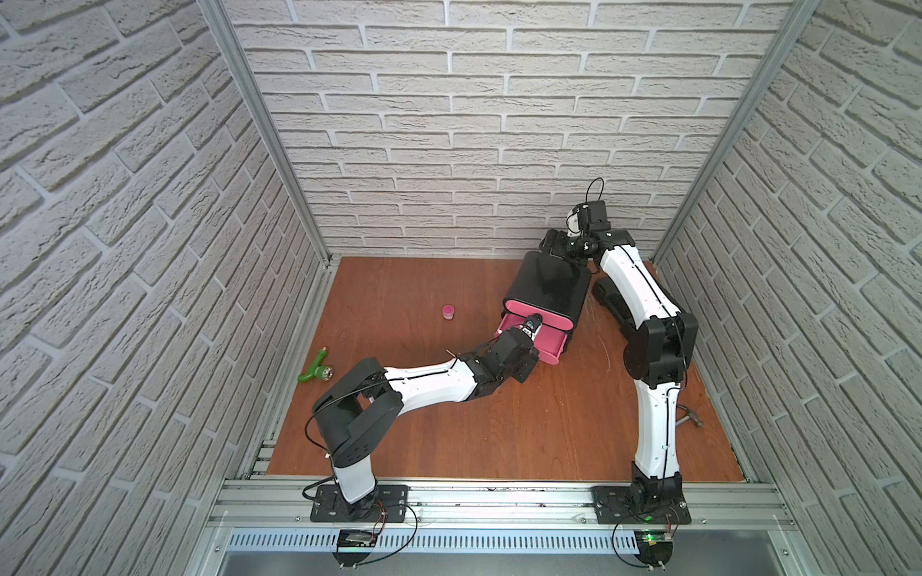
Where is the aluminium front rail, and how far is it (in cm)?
(438, 507), 76.7 cm
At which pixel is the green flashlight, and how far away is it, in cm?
(316, 368), 93.0 cm
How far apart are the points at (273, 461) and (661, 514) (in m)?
0.853
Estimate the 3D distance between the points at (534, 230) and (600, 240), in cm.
49.4
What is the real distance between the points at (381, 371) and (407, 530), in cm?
43.7
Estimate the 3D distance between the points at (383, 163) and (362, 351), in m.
0.540
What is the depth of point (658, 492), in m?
0.653
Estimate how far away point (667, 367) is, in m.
0.603
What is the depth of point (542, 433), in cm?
86.4
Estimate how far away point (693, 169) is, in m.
1.003
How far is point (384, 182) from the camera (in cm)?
104.2
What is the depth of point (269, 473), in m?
0.803
